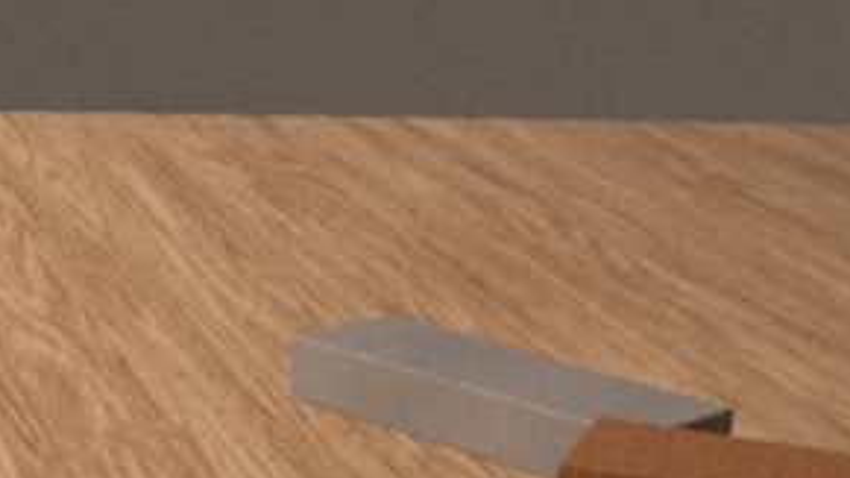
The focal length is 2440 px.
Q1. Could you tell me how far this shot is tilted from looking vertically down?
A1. 78°

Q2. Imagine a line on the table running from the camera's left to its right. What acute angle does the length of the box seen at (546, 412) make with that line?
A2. 40°

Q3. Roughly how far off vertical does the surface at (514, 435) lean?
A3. 0°

